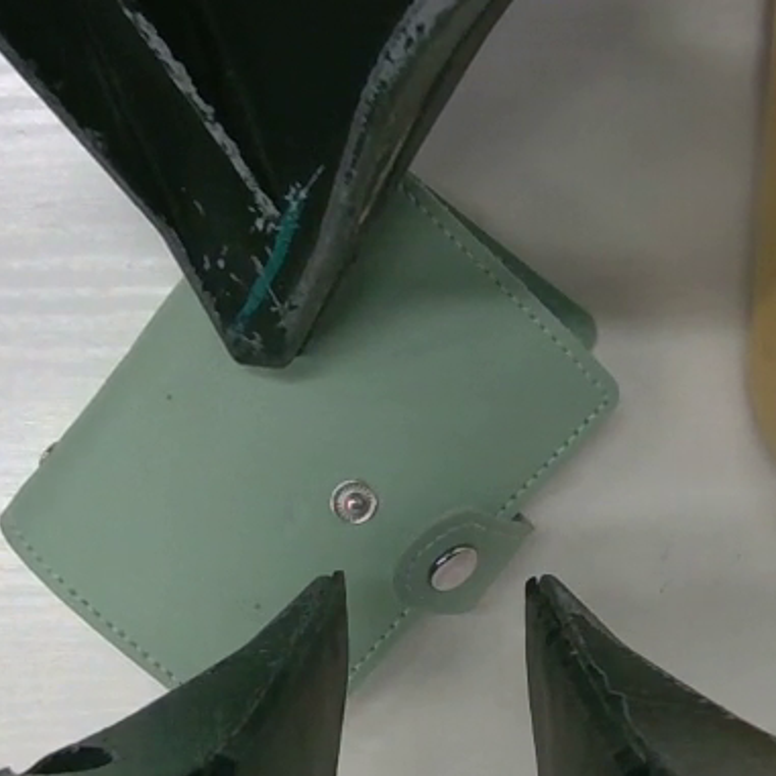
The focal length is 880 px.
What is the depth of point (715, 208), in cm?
18.7
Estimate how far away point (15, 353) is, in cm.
17.6
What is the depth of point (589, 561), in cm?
19.8
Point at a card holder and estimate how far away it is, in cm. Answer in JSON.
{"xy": [235, 479], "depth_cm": 16.6}
